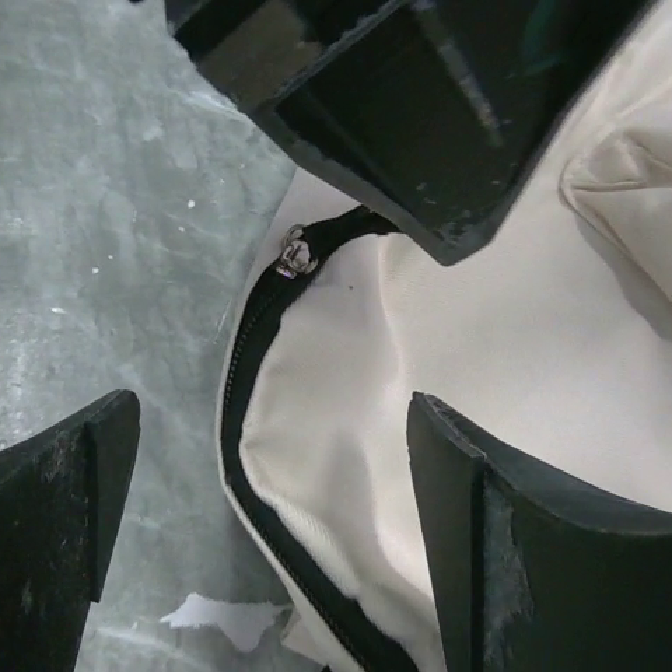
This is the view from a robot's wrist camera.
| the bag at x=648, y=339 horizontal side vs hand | right |
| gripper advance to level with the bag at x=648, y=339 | 4.3 cm |
